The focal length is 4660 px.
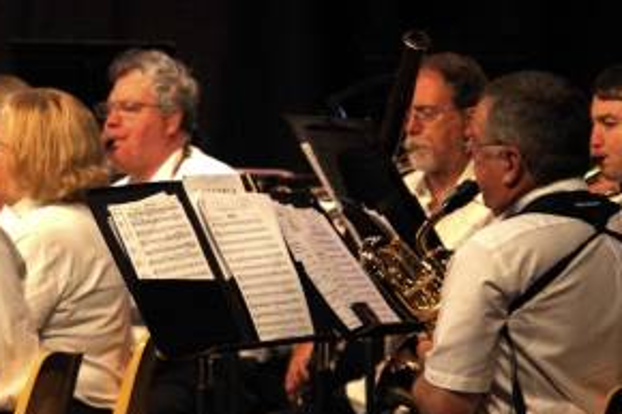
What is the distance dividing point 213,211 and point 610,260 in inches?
31.2

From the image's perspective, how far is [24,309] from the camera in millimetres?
11100

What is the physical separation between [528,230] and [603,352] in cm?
30

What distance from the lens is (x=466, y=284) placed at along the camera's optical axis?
8.95m

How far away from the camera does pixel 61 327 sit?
1235cm

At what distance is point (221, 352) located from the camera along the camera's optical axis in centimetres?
931

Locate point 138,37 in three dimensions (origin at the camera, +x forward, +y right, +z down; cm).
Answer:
(1873, -69, -68)

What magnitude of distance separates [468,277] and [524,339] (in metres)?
0.18

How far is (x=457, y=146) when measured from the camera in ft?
44.7

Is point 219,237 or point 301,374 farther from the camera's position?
point 301,374

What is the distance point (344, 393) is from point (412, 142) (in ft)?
2.49

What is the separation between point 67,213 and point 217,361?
56 centimetres

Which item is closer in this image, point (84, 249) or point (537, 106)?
point (537, 106)

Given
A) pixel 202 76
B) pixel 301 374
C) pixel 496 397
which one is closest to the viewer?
pixel 496 397

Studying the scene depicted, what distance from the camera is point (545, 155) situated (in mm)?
9325

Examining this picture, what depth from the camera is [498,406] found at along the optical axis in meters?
9.13

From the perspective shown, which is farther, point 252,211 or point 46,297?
point 46,297

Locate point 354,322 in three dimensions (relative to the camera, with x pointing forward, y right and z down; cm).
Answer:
(946, 9, 23)

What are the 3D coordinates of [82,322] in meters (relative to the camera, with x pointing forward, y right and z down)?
(12.35, -0.61, 0.31)

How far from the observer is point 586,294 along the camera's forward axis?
9.03 m

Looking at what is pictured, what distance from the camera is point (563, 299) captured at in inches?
354

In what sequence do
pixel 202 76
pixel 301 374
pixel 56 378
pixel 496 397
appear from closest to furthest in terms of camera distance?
pixel 496 397
pixel 56 378
pixel 301 374
pixel 202 76

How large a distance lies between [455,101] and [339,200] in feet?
11.7
